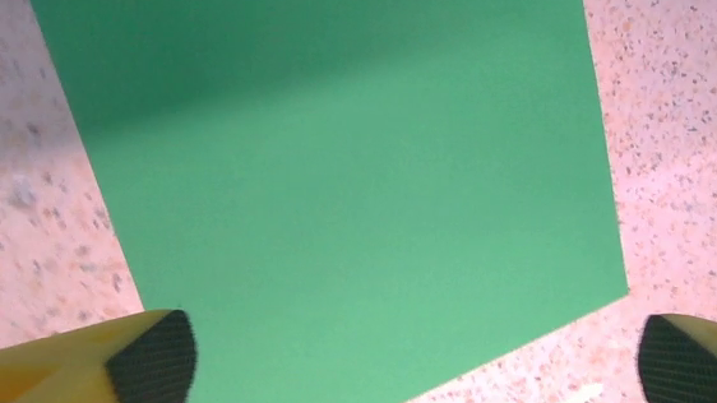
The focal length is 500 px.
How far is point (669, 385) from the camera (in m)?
0.082
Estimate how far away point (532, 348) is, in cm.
21.6
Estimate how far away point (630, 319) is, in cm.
23.4
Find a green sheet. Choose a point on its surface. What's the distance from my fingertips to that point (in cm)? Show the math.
Where the fingertips would meet: pixel (414, 336), depth ≈ 9.3 cm
Green sheet: pixel (333, 93), depth ≈ 17.3 cm
Ahead = object depth - fingertip depth = 17.3 - 9.3 = 8.0 cm
Right of the fingertips ≈ -2.7 cm
Down from the fingertips ≈ -5.5 cm
Distance = √(ahead² + right² + down²) = √(8.0² + (-2.7)² + (-5.5)²) = 10.1 cm
